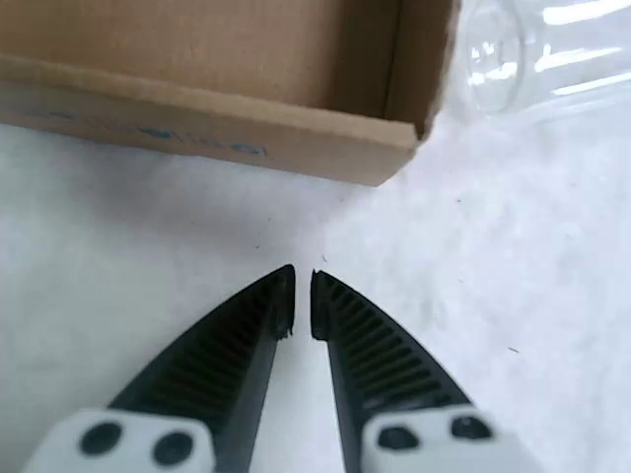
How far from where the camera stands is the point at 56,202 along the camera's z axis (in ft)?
0.52

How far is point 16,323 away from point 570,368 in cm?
20.1

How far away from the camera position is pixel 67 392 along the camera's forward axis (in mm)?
157

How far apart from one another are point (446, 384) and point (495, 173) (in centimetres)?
10.1

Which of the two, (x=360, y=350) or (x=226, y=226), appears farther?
(x=226, y=226)

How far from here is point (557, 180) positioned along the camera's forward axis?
0.17 metres

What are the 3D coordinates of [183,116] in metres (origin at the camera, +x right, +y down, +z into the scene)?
(-0.033, -0.028, 0.105)

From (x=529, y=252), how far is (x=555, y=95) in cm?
5.8

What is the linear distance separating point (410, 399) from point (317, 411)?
3.31 inches

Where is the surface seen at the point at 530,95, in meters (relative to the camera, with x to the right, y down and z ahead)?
(0.075, -0.052, 0.163)

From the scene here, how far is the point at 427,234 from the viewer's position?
16.5 centimetres

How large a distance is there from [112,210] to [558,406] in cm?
17.8

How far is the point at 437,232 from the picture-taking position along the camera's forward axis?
6.52 inches

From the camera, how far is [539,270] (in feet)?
0.55

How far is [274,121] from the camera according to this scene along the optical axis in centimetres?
9.8

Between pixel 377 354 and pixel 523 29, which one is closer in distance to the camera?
pixel 377 354

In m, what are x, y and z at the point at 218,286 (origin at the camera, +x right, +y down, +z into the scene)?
(-0.039, 0.018, 0.161)

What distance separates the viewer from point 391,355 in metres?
0.10

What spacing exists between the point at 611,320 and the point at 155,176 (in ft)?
0.58

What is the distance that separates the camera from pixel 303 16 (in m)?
0.16
